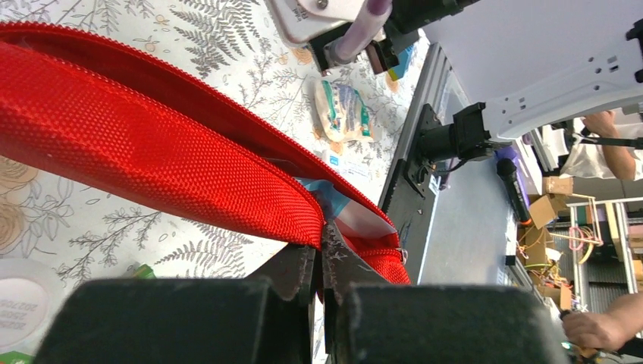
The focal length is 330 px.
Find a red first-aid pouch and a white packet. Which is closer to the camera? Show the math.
Red first-aid pouch: at (114, 121), depth ≈ 7.7 cm
White packet: at (346, 121), depth ≈ 45.7 cm
Compare the depths: 7.7 < 45.7
Answer: red first-aid pouch
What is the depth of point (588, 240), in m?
3.356
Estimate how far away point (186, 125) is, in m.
0.086
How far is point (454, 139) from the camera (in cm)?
56.2
